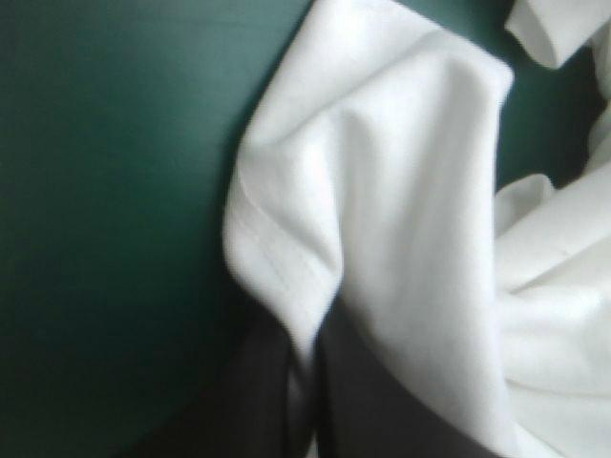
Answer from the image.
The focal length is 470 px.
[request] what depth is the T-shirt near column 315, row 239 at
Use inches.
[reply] approximately 4.4 inches
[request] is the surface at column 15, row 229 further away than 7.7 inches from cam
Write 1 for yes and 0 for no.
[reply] 0
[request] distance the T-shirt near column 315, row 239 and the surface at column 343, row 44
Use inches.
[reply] approximately 1.9 inches
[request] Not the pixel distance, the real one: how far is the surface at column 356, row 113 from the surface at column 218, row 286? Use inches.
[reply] approximately 2.2 inches
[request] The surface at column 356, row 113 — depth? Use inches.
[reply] approximately 4.5 inches
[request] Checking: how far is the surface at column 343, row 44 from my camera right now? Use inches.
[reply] approximately 4.5 inches
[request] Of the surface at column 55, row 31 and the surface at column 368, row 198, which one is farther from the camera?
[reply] the surface at column 368, row 198
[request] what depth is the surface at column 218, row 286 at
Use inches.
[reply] approximately 4.7 inches
